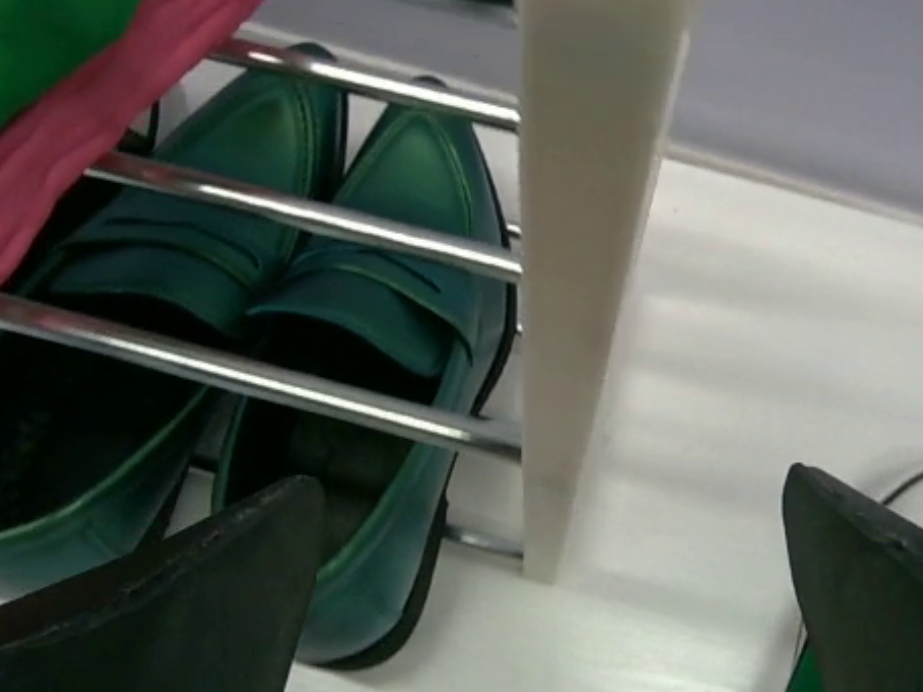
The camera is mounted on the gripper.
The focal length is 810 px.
**Question:** Suppose a bug flipped the camera feed horizontally. Would the dark teal slip-on seen at (388, 323) then show up to the left or right of the chrome rod seen at (11, 313)?
**Answer:** left

**Question:** Which of the dark teal slip-on seen at (388, 323) or the chrome rod seen at (11, 313) would come nearer the other if slid leftward in the camera's view?
**Answer:** the dark teal slip-on

